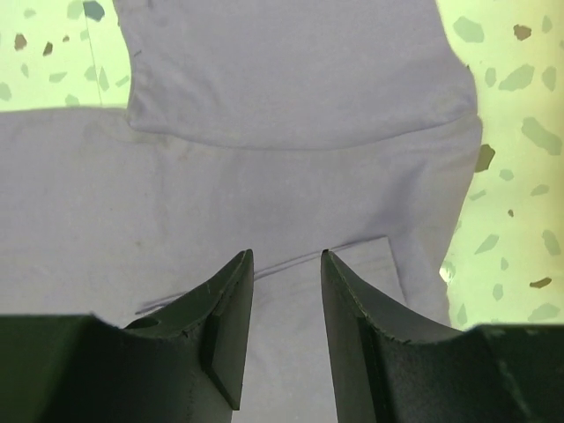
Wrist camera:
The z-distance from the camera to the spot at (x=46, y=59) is 23.7 cm.
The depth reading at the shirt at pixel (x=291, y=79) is 22.7 cm.
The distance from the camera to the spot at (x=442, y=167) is 22.8 cm.
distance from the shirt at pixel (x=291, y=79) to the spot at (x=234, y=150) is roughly 6.0 cm
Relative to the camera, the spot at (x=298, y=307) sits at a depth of 25.0 cm.
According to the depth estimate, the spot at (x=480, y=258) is 23.6 cm from the camera.
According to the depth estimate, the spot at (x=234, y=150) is 23.7 cm from the camera.
